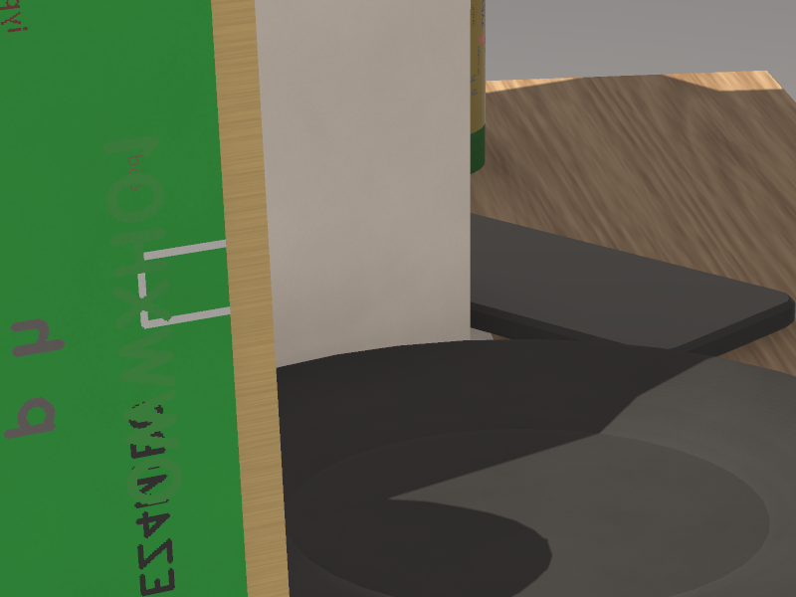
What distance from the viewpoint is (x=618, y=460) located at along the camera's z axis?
0.913 meters

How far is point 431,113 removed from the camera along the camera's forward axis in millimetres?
978

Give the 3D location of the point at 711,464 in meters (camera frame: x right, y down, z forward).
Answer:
(0.085, 0.045, 0.910)

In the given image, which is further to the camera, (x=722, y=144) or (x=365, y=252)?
(x=722, y=144)

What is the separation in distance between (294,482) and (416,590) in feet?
0.257

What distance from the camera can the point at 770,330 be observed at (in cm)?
102.1

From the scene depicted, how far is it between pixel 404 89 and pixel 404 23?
1.9 cm

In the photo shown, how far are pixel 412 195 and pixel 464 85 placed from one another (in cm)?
3.6

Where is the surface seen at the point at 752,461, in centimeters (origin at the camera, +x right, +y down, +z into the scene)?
(9.6, 4.4, 90.6)

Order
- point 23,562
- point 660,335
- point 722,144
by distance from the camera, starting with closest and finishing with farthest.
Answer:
point 23,562
point 660,335
point 722,144

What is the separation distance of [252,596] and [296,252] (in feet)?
1.059

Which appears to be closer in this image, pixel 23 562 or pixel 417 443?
pixel 23 562

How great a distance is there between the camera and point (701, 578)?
2.743ft

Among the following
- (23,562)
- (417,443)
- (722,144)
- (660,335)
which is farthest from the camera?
(722,144)

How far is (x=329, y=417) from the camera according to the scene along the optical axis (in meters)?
0.930

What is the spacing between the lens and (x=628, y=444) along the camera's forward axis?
925 mm

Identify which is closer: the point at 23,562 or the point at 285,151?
the point at 23,562

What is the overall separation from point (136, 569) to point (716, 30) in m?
4.568

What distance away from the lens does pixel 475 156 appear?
3.918 feet

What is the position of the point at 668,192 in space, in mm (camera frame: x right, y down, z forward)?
(95, -37, 1171)

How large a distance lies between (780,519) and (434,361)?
0.446 feet

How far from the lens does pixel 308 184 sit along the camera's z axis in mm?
955

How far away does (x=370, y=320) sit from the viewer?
98.2 cm
